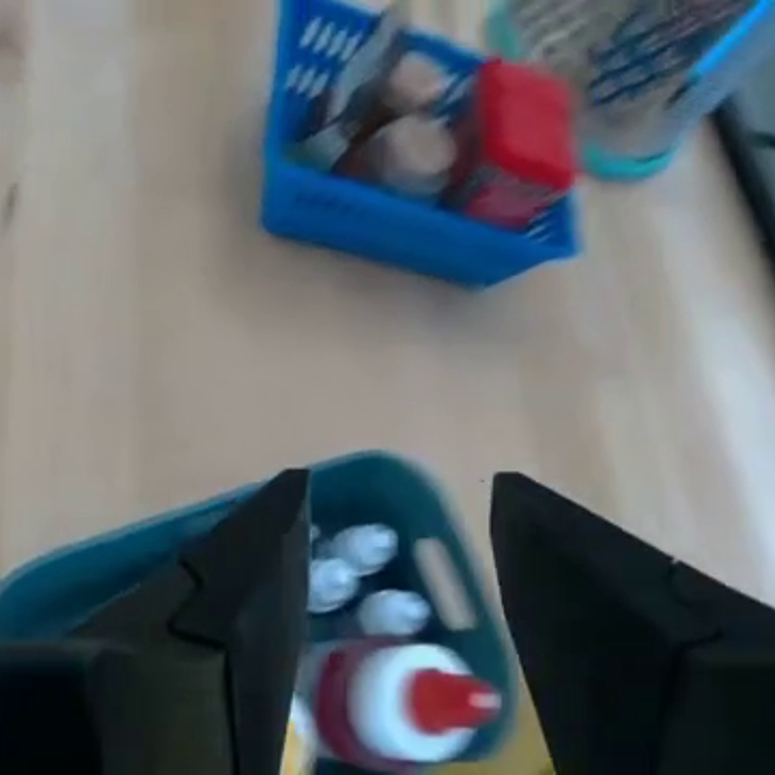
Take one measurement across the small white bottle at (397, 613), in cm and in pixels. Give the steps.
Physical span ≈ 2.5 cm
Edges: (358, 613), (431, 613)
Span in the image = 431 − 358 = 73 px
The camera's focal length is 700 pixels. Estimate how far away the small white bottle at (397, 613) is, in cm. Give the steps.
Distance from the camera = focal length × physical span ÷ span in the image = 700 × 2.5 ÷ 73 = 24.0 cm
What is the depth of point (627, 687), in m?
0.066
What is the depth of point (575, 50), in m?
0.429
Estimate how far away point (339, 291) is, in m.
0.336
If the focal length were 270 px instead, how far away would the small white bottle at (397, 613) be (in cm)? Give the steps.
Distance from the camera = focal length × physical span ÷ span in the image = 270 × 2.5 ÷ 73 = 9.2 cm
